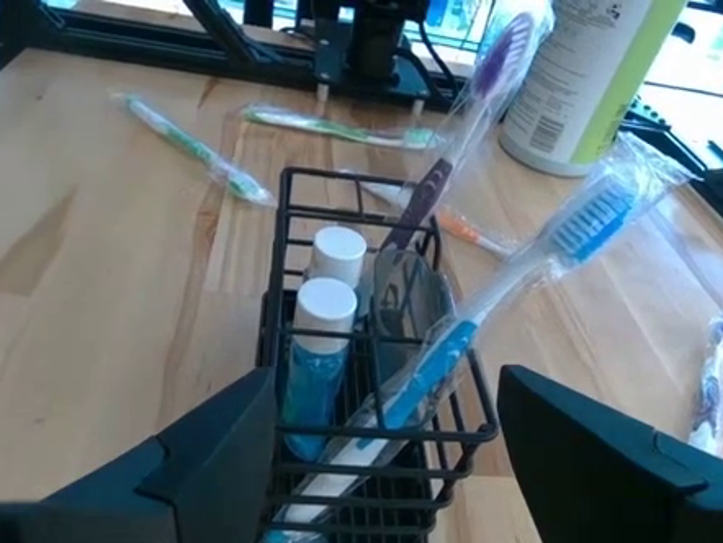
To center on the blue bottle, the arm must translate left.
The lateral shift required before the jaws line up with the toothbrush at column 573, row 236 is 6 centimetres to the right.
The toothbrush at column 573, row 236 lies ahead of the gripper tips, along the gripper axis, by 5 centimetres.
The axial distance from the jaws to the blue bottle is 9 centimetres.
